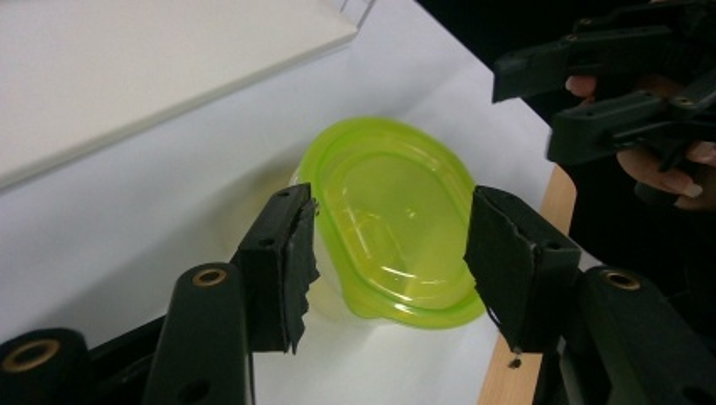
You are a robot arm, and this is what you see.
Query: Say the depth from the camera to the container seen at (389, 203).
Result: 17.1 cm
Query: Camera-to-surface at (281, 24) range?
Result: 26.9 cm
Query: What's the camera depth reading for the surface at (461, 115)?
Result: 36.1 cm
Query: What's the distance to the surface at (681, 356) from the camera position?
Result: 5.3 cm
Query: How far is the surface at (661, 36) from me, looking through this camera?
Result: 18.5 cm
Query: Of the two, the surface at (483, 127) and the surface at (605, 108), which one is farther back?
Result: the surface at (483, 127)
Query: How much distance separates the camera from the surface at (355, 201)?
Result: 16.0 cm
